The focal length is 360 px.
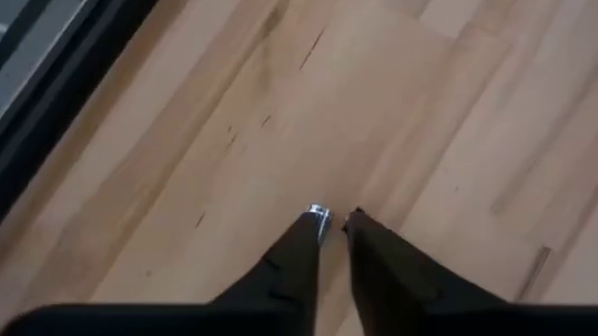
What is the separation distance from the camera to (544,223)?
169 millimetres

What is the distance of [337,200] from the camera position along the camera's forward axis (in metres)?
0.18

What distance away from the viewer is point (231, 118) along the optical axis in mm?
191

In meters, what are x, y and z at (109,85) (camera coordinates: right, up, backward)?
(-0.107, 0.046, -0.200)

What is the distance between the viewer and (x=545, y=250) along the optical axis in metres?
0.17

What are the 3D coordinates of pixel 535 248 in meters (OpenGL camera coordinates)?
(0.111, -0.038, -0.168)

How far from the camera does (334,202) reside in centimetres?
18.0

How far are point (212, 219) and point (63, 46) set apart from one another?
122 mm

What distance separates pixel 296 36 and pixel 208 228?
113 millimetres

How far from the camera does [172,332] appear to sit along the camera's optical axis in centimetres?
3.5

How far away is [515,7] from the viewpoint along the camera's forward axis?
0.19m

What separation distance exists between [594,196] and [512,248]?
4.6 centimetres

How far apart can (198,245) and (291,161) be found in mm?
64

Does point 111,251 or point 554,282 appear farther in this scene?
point 111,251

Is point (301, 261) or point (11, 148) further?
point (11, 148)

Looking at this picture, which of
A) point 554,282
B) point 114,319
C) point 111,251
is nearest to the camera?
point 114,319

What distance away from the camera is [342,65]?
0.622 feet
